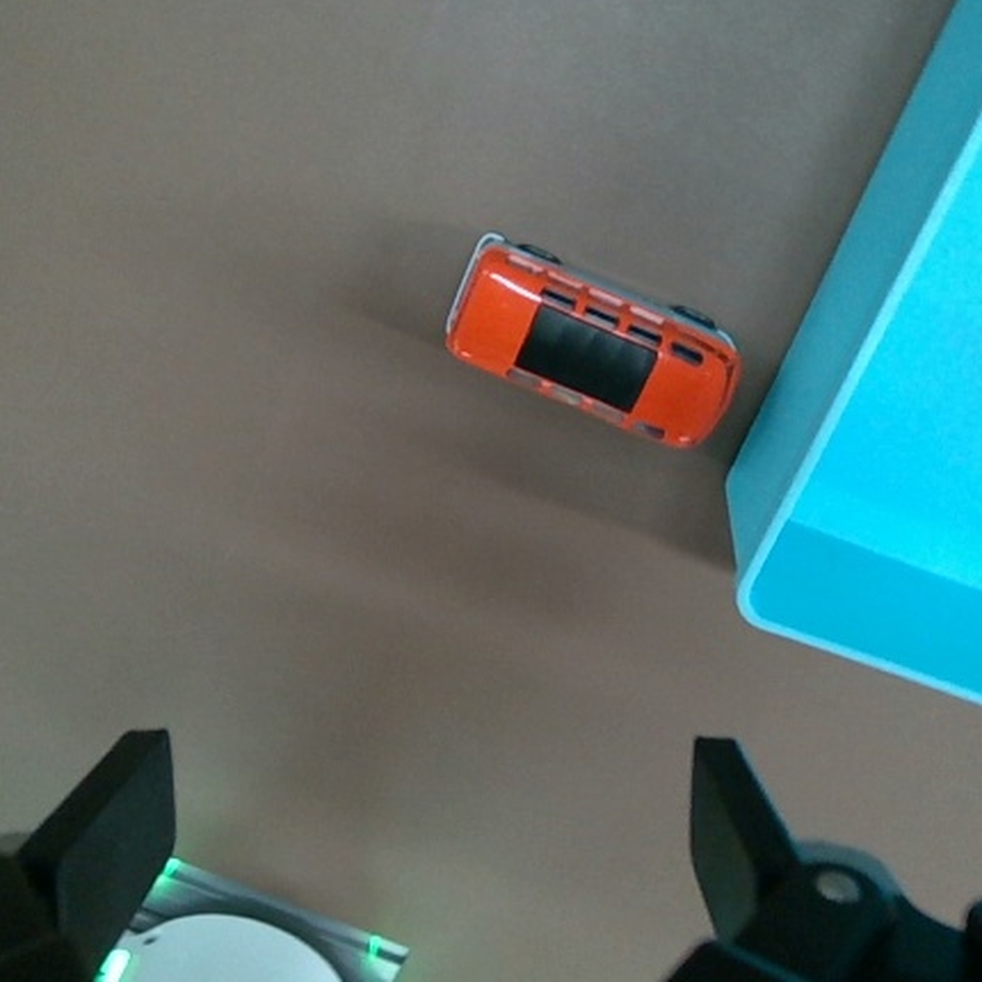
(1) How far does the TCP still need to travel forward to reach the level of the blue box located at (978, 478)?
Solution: 9.1 in.
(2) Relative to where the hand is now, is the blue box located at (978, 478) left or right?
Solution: Right.
